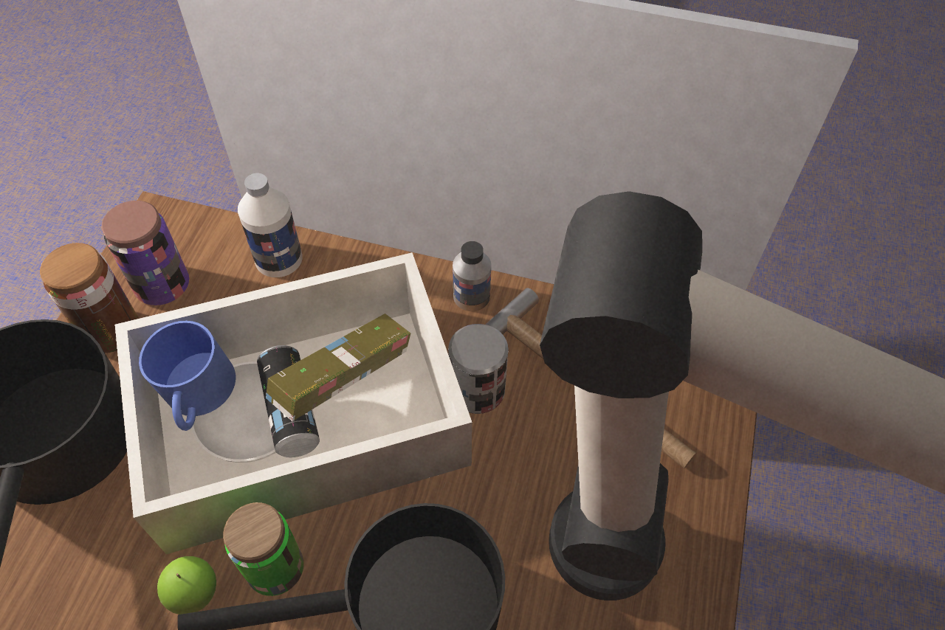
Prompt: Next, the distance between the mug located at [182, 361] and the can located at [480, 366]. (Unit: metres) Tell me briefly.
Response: Roughly 0.39m.

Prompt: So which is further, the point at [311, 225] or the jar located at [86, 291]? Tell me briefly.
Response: The point at [311, 225] is deeper.

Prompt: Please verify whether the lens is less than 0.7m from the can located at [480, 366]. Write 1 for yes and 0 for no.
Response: 0

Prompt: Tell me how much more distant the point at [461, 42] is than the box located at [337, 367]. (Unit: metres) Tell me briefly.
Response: Around 0.21m, I think.

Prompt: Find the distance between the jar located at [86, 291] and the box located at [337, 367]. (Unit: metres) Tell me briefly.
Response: They're about 0.33m apart.

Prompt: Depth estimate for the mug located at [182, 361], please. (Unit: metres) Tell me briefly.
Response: 1.09m, roughly.

